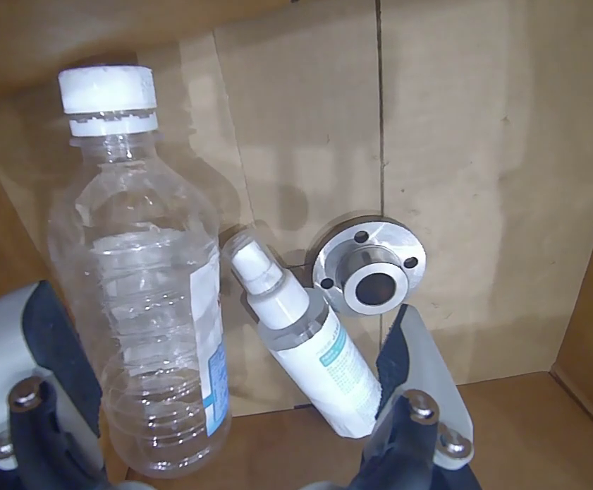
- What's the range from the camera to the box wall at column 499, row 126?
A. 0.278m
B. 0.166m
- B
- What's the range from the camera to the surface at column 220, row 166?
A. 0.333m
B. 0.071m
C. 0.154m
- C
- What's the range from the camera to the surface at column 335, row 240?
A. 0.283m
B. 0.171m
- B
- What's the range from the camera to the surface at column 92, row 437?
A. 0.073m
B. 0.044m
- A
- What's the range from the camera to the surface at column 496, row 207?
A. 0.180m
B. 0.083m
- A
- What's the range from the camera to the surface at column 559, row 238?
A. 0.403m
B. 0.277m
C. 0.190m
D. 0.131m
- C
